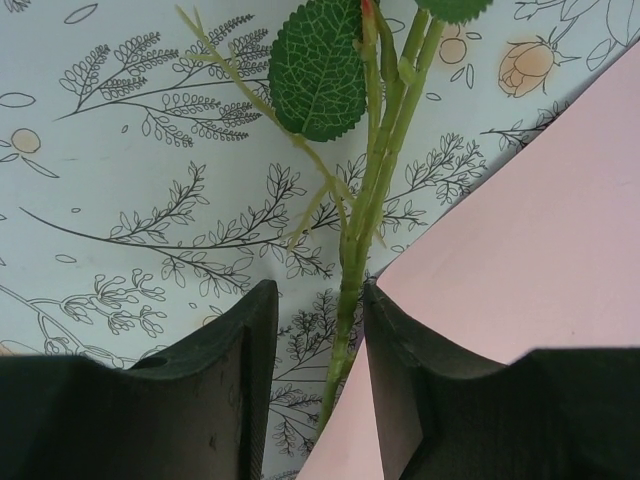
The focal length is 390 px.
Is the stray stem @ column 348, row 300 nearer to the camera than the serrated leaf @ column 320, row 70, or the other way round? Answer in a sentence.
Between the serrated leaf @ column 320, row 70 and the stray stem @ column 348, row 300, the one closer to the camera is the serrated leaf.
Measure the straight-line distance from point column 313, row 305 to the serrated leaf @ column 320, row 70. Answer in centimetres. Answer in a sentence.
Between point column 313, row 305 and the serrated leaf @ column 320, row 70, the distance is 9 cm.
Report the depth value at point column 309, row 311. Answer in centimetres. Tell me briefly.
The scene depth at point column 309, row 311 is 16 cm.
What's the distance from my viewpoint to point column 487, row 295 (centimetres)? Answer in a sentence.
Along the camera's viewing axis, point column 487, row 295 is 16 cm out.
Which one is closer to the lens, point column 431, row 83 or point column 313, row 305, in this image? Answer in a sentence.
Of the two, point column 431, row 83 and point column 313, row 305, the one nearest the camera is point column 431, row 83.
